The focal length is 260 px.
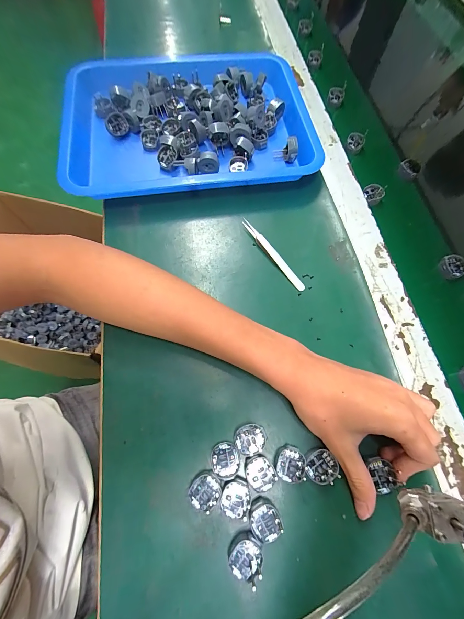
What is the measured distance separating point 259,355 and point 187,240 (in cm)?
17.8

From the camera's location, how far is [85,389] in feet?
1.50

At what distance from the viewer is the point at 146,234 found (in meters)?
0.32

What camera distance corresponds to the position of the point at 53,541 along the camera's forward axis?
0.30 meters

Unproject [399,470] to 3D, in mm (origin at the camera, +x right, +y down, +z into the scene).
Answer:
(136, 132, 205)

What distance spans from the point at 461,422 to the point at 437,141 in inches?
48.41

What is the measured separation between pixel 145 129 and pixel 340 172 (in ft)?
0.94

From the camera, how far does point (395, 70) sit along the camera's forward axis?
0.97m

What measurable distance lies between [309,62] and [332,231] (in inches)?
15.17

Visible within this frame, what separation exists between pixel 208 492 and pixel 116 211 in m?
0.33

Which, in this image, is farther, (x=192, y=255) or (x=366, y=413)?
(x=192, y=255)

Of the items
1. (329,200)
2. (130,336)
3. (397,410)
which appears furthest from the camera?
(329,200)

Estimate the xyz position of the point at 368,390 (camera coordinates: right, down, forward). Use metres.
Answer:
(0.109, 0.066, 0.204)

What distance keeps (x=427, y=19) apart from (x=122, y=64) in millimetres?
978

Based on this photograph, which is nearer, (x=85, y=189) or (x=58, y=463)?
(x=85, y=189)

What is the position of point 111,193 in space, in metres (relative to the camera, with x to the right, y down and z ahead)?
(-0.142, -0.136, 0.312)

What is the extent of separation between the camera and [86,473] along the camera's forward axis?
1.161 feet

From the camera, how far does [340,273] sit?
30.0 cm

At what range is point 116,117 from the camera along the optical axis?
36.8cm

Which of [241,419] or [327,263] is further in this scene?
[327,263]

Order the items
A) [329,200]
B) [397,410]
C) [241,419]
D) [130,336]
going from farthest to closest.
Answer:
[329,200] > [130,336] > [241,419] > [397,410]

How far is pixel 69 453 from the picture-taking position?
1.175 ft

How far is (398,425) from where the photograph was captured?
0.19 meters
